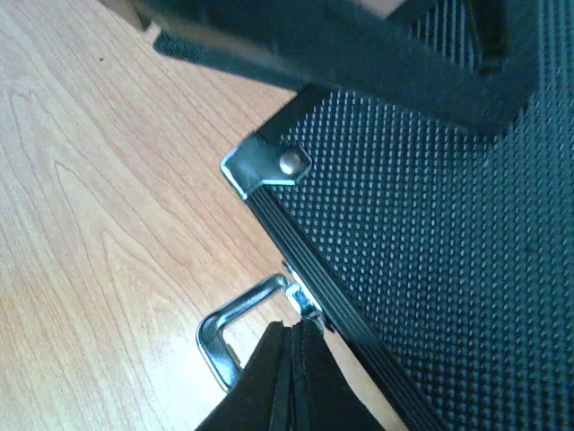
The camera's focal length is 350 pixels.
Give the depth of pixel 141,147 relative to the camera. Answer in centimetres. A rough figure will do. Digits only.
20
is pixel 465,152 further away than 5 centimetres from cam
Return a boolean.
true
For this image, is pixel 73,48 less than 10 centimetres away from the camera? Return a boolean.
false
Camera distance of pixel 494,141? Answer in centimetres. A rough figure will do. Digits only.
8
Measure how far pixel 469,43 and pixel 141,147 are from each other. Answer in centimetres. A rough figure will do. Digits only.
17
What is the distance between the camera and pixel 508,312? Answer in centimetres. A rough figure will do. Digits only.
7
